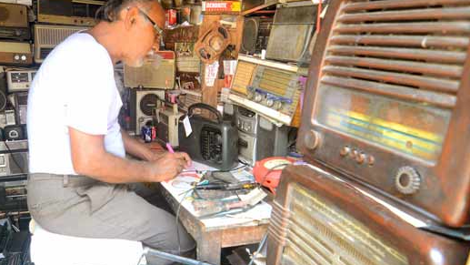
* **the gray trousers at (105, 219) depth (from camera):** 1.65 m
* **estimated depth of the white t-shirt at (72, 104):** 1.55 m
